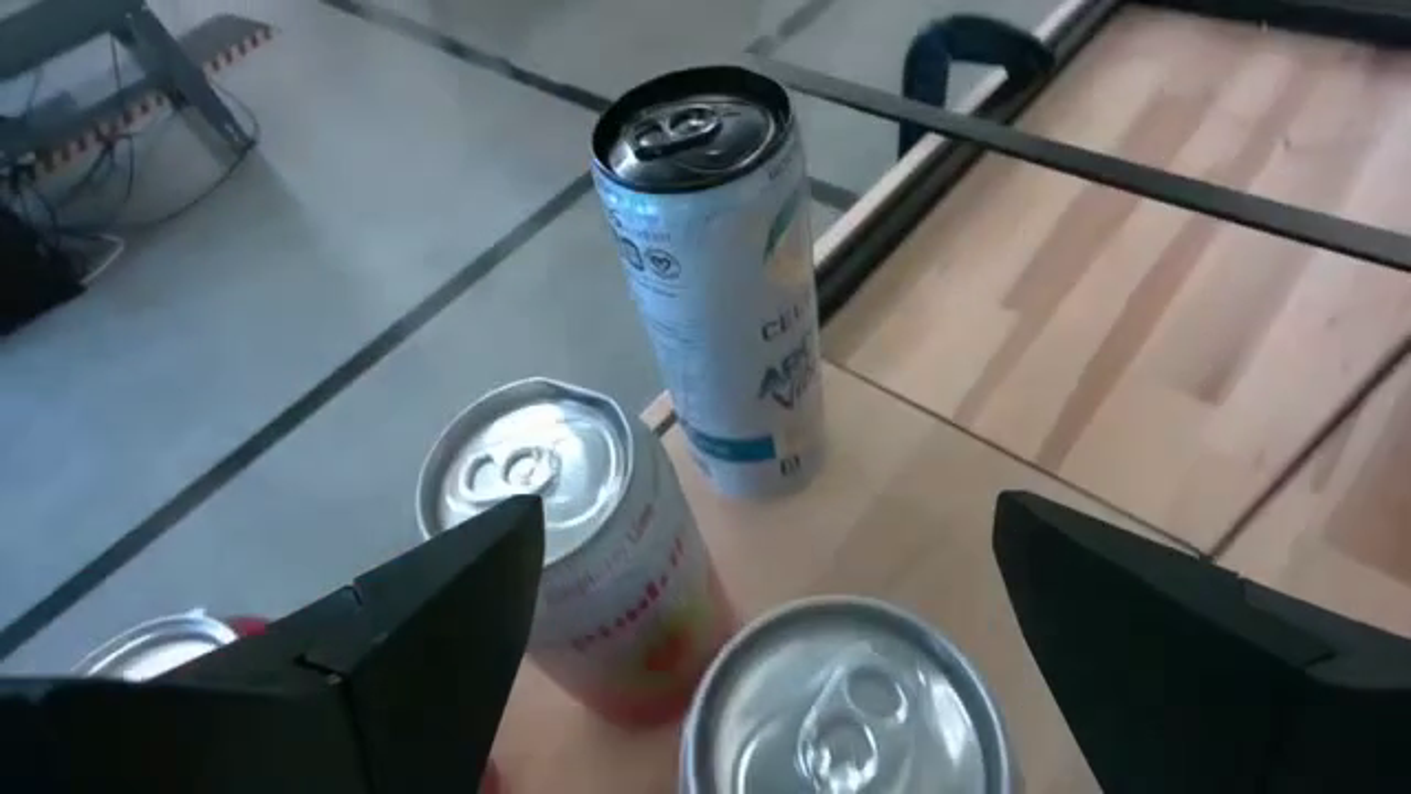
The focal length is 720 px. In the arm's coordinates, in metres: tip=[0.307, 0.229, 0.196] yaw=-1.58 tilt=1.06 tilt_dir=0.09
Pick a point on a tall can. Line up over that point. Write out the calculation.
Tall can: pixel (697, 151)
Going straight down, the gripper lands at: (796, 620)
Gap right in the image ~ -0.013 m
Gap up in the image ~ 0.107 m
Image right, in the arm's axes = (cos(yaw), sin(yaw)) = (cos(-1.58), sin(-1.58)) = (-0.009, -1.000)
Image up, in the arm's axes = (-sin(yaw), cos(yaw)) = (1.000, -0.009)
Move = gap right * image right + gap up * image up = -0.013 * (-0.009, -1.000) + 0.107 * (1.000, -0.009) = (0.107, 0.012) m
Target = tip + move = (0.307, 0.229) + (0.107, 0.012) = (0.414, 0.241) m
Length of the move = sqrt(0.107**2 + 0.012**2) = 0.108 m
Lined up to begin with (within 0.02 m)? 0.108 >= 0.02, so no
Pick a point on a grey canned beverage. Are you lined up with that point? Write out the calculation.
Grey canned beverage: pixel (845, 704)
Going straight down, the gripper lands at: (796, 620)
Gap right in the image ~ 0.008 m
Gap up in the image ~ -0.016 m
Image right, in the arm's axes = (cos(yaw), sin(yaw)) = (cos(-1.58), sin(-1.58)) = (-0.009, -1.000)
Image up, in the arm's axes = (-sin(yaw), cos(yaw)) = (1.000, -0.009)
Move = gap right * image right + gap up * image up = 0.008 * (-0.009, -1.000) + (-0.016) * (1.000, -0.009) = (-0.016, -0.008) m
Target = tip + move = (0.307, 0.229) + (-0.016, -0.008) = (0.291, 0.221) m
Length of the move = sqrt((-0.016)**2 + (-0.008)**2) = 0.018 m
Lined up (within 0.02 m)? 0.018 < 0.02, so yes
